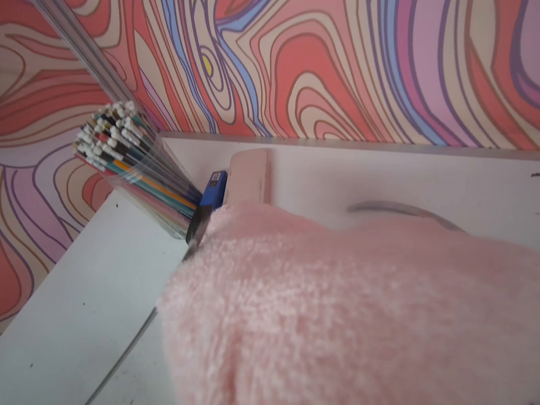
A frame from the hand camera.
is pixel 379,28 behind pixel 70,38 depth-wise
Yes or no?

No.

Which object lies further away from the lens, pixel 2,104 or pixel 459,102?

pixel 2,104

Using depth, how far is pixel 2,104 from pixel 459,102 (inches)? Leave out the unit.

28.4

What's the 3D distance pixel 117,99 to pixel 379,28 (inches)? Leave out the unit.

21.8

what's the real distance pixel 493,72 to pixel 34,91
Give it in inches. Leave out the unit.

28.3

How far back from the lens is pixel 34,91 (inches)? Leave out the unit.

16.0

